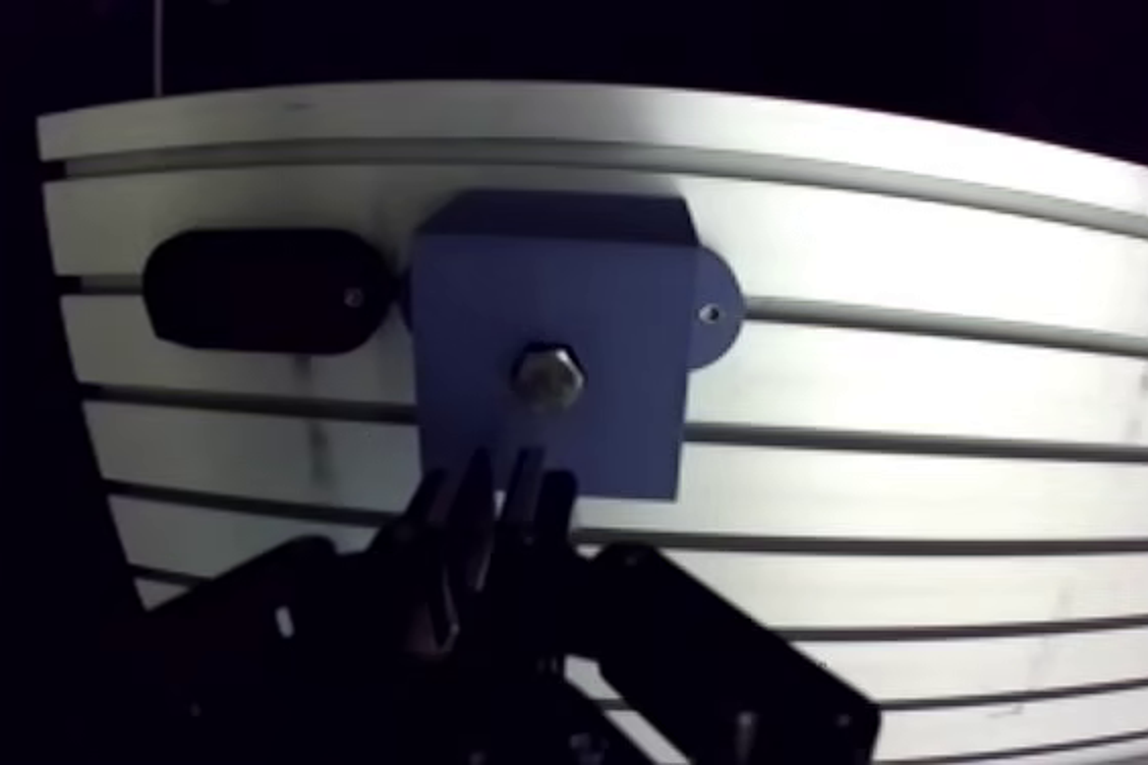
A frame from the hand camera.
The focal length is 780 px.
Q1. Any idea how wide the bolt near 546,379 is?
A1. 1.9cm

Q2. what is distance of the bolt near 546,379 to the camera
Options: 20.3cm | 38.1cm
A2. 20.3cm

